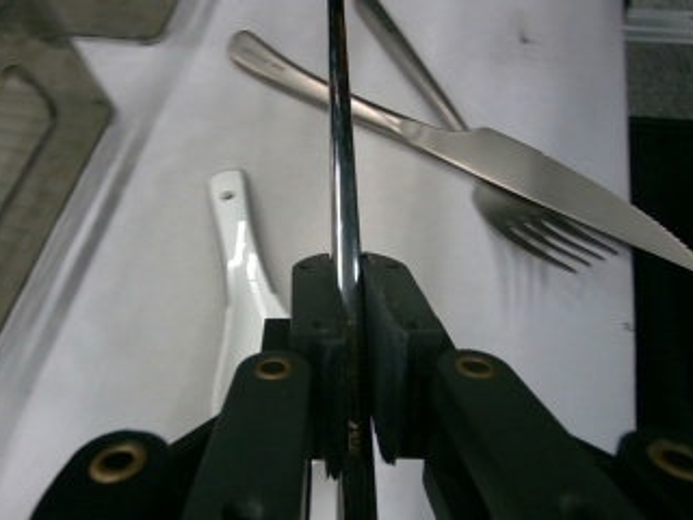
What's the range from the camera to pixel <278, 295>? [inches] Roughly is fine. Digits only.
7

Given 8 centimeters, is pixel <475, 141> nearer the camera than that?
no

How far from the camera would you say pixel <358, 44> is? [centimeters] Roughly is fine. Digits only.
25

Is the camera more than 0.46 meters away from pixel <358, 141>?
no

